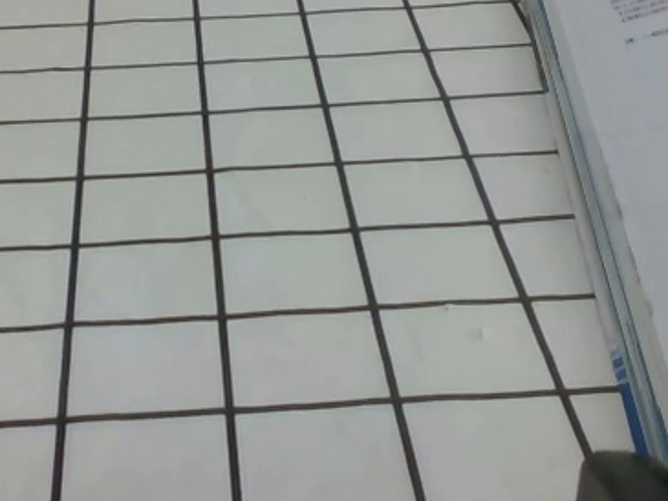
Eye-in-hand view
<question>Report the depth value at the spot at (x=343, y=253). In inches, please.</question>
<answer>15.3 in</answer>
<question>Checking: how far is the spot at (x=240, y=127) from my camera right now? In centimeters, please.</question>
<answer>44.5 cm</answer>
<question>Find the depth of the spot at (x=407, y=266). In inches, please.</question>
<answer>15.1 in</answer>
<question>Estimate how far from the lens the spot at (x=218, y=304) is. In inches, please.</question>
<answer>14.4 in</answer>
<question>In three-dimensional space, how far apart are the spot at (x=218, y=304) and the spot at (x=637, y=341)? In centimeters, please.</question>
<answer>13.3 cm</answer>
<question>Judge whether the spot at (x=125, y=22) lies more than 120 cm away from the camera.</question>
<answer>no</answer>
